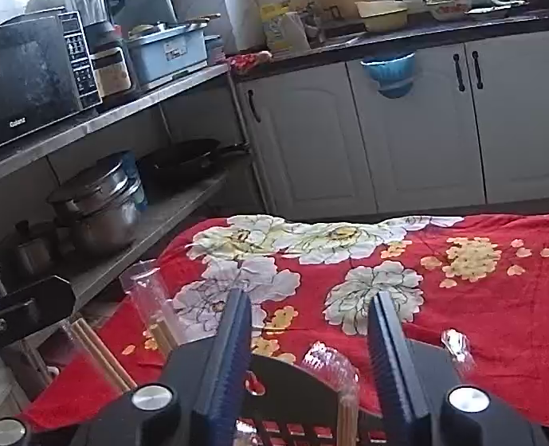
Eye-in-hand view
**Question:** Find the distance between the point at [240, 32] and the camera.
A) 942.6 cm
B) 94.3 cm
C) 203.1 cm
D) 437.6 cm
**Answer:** C) 203.1 cm

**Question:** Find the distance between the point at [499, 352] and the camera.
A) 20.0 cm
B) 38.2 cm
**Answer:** B) 38.2 cm

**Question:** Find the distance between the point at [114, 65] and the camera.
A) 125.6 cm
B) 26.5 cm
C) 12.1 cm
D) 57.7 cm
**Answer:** A) 125.6 cm

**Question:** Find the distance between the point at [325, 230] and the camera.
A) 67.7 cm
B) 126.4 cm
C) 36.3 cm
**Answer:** A) 67.7 cm

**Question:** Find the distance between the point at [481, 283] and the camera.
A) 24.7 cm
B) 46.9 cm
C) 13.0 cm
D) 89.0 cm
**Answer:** B) 46.9 cm

